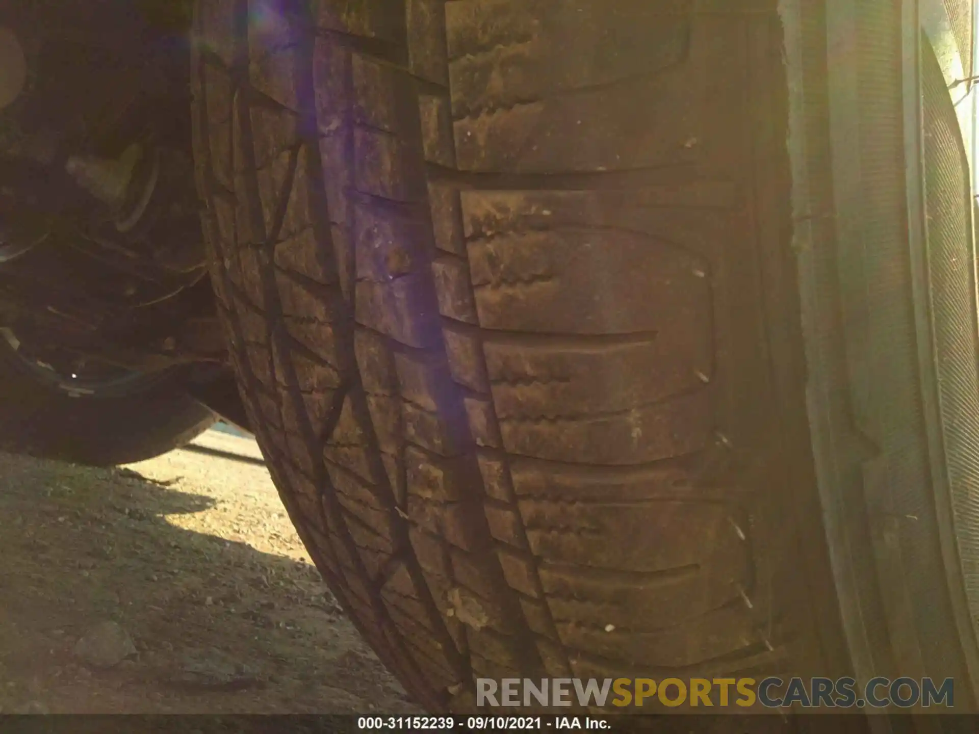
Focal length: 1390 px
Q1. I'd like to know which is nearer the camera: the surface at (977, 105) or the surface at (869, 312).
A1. surface at (869, 312)

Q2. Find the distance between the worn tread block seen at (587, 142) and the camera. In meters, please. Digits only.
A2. 0.274

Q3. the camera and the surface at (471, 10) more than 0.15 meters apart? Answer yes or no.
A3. Yes.

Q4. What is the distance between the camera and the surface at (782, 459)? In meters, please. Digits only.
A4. 0.285

